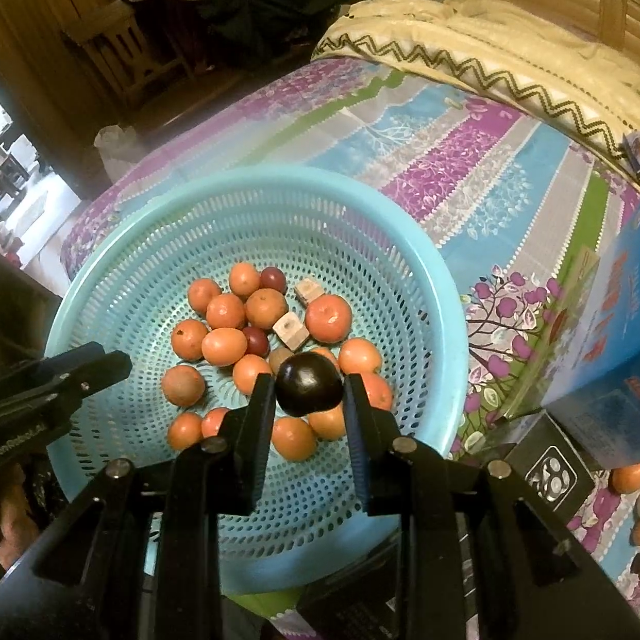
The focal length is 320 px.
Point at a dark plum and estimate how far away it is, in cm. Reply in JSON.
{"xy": [309, 385], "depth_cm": 11.0}
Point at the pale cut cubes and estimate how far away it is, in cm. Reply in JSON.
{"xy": [291, 330], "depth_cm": 28.0}
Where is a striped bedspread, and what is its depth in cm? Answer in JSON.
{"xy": [464, 152], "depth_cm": 39.5}
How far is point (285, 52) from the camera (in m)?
0.90
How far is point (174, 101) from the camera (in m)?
0.90
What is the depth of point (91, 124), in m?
0.92
